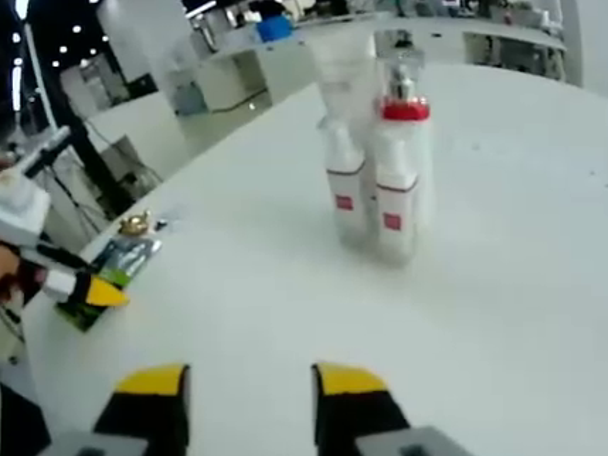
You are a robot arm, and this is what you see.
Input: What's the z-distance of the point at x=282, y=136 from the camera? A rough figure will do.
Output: 529 mm
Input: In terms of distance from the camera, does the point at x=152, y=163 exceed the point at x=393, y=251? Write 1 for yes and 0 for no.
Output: 1
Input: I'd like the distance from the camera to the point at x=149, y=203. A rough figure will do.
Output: 458 mm
